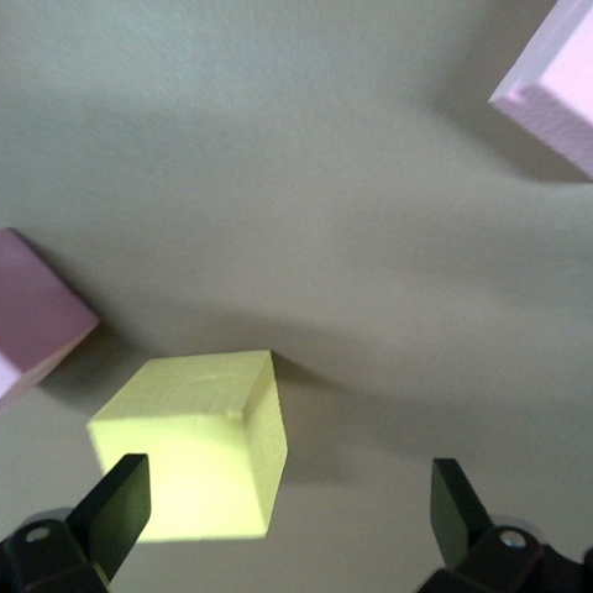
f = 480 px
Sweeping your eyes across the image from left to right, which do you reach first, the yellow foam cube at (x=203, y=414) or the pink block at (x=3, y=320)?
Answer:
The pink block
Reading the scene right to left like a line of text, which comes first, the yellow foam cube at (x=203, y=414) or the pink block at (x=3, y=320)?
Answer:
The yellow foam cube
